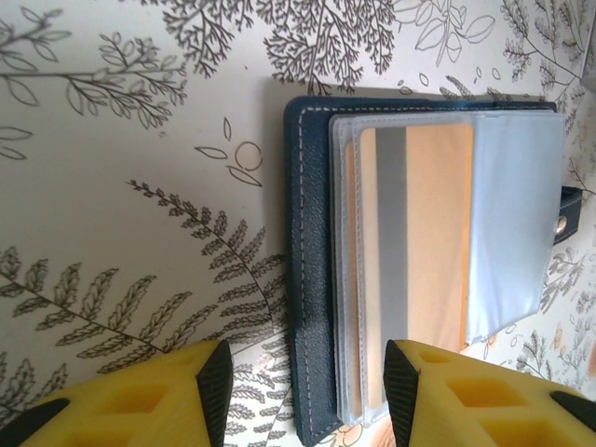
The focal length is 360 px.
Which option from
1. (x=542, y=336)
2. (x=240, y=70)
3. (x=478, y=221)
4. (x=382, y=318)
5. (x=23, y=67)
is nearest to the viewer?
(x=23, y=67)

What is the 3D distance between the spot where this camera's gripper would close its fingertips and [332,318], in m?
0.015

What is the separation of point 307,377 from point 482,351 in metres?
0.120

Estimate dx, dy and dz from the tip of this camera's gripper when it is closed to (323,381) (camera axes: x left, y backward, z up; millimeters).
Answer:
(-5, -15, -13)

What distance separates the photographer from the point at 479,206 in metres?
0.133

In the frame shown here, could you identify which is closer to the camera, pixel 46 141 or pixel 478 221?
pixel 46 141

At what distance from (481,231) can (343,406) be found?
0.082 m

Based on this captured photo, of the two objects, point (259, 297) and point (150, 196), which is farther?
point (259, 297)

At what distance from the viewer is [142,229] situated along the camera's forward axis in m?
0.079

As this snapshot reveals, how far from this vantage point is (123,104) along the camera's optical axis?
73 mm

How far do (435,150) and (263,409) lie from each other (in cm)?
9.3

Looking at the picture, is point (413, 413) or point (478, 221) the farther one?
point (478, 221)

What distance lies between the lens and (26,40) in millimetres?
63

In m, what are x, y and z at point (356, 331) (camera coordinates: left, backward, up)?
(-0.016, -0.105, -0.031)

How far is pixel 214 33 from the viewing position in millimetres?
81

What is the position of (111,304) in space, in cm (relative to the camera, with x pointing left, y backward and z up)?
(4.1, -7.8, -1.7)

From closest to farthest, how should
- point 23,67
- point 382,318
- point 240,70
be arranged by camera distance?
point 23,67, point 240,70, point 382,318

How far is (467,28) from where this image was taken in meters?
0.134

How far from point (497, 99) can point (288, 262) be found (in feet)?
0.394

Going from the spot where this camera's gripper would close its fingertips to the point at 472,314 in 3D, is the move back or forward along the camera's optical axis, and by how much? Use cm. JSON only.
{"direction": "forward", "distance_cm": 4.9}

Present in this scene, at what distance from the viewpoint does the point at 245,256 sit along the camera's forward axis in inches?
3.73

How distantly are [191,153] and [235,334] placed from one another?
1.91 inches

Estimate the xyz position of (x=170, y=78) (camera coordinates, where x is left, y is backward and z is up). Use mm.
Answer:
(28, -77, 31)

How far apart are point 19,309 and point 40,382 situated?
16 millimetres

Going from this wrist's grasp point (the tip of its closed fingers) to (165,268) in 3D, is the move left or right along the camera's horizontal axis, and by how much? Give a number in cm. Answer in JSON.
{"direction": "left", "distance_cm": 3.3}

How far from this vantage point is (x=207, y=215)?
87 millimetres

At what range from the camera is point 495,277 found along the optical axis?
150mm
